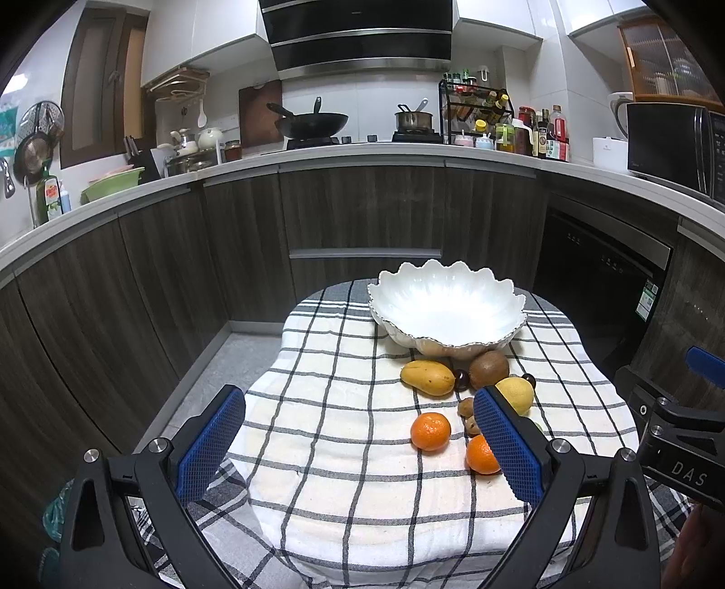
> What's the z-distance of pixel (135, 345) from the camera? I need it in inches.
26.2 inches
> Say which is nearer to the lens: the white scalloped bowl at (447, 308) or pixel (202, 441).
pixel (202, 441)
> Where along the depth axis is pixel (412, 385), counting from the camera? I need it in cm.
36.7 centimeters
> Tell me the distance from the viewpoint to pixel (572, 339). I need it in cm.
42.1 centimeters
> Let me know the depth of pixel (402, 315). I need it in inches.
20.5 inches
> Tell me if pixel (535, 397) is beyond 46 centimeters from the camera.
no
